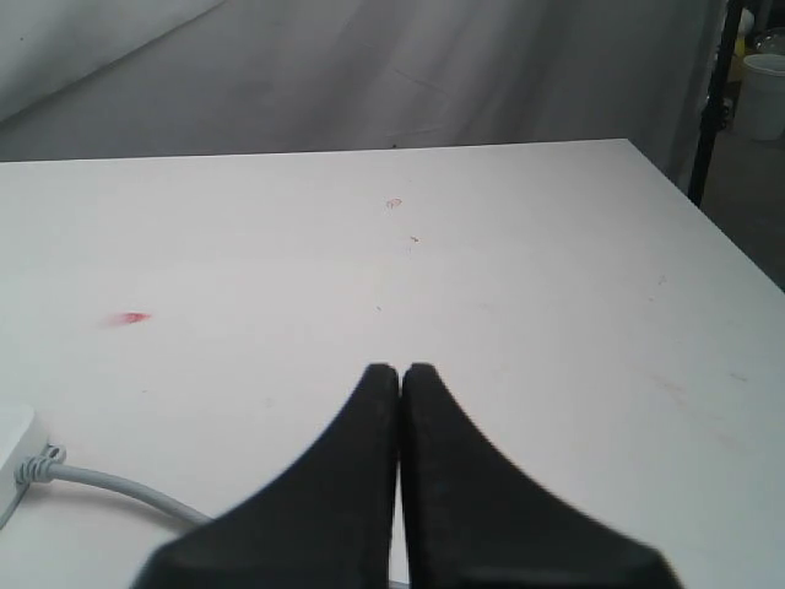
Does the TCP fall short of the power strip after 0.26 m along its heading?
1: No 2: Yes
1
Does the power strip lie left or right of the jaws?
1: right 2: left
2
